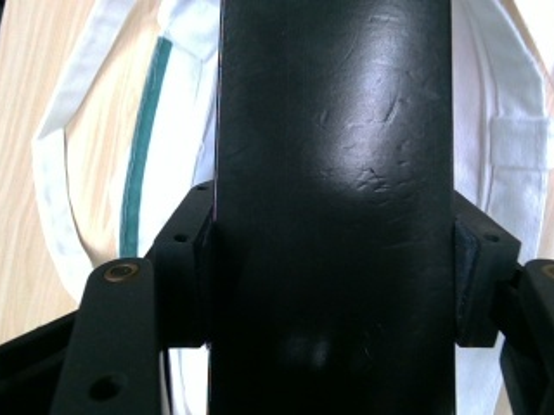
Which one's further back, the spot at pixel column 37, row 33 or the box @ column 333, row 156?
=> The spot at pixel column 37, row 33
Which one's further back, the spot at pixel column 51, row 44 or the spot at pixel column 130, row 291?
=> The spot at pixel column 51, row 44
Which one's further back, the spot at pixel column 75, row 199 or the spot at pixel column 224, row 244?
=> The spot at pixel column 75, row 199
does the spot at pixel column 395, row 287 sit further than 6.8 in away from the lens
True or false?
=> False
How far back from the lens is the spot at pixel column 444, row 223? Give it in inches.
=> 3.3 in
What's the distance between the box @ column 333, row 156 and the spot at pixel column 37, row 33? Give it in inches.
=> 15.0 in
